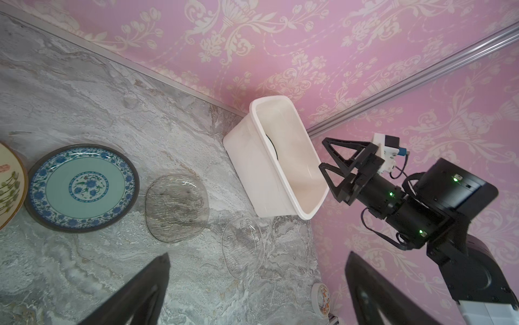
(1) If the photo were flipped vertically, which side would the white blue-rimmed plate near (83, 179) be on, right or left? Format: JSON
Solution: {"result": "left"}
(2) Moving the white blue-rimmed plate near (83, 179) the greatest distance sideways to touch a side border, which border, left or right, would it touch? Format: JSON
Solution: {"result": "right"}
